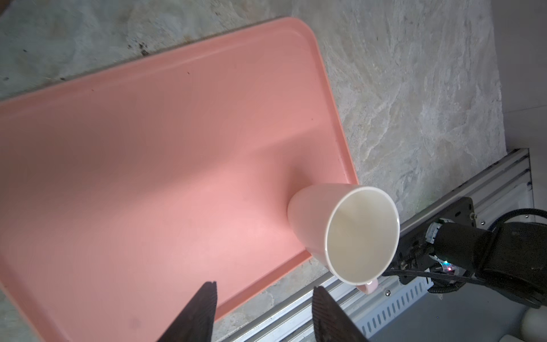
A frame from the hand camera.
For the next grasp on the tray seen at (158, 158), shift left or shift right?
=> left
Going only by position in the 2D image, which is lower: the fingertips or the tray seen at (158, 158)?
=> the fingertips
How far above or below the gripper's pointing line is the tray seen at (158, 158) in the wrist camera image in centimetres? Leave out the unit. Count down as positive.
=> -1.5
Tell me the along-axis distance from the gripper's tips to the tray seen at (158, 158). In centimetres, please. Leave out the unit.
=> 13.9
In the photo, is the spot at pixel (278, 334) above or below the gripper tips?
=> below
